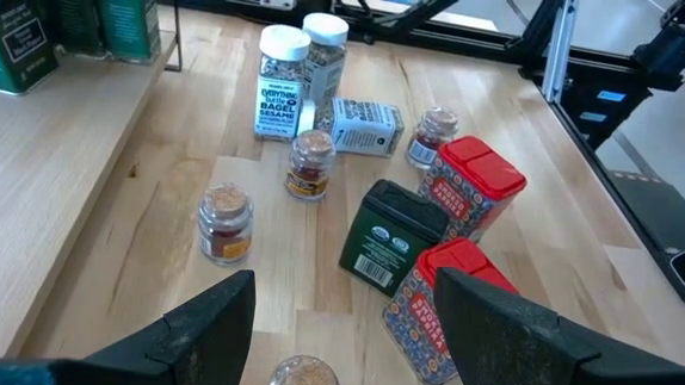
What offset, measured in the gripper's frame, separates the fingertips from the white-lidded jar seen at (285, 42)? Answer in millimetres. -> left: 29 millimeters; up: 86 millimeters; forward: 280 millimeters
Tool tip moves 76 millimeters along its heading. Still short of the small jar seen at (224, 210) afterwards? True or false? -> true
Checking alignment with the small jar seen at (224, 210): does the arm go left or right? -> left
Side offset from my fingertips to the green jar seen at (400, 224)? Answer in millimetres. -> right: 54 millimeters
